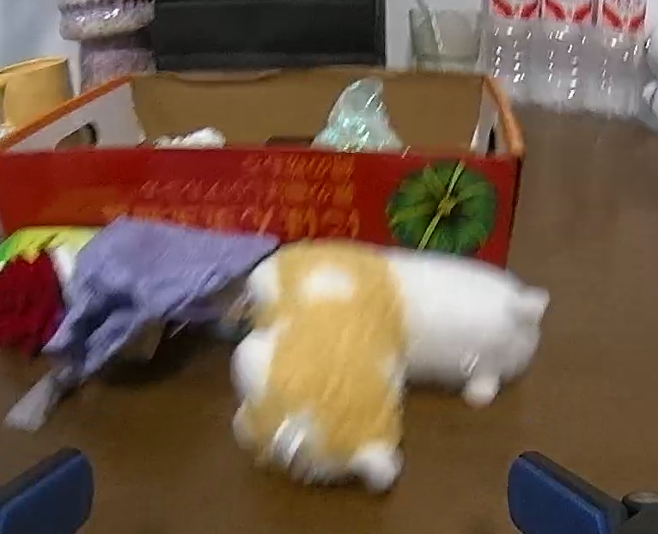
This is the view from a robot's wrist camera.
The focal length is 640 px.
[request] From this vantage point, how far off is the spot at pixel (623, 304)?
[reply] 0.329 m.
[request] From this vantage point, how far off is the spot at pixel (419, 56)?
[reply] 0.703 m.
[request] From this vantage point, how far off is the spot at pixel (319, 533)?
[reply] 0.203 m.
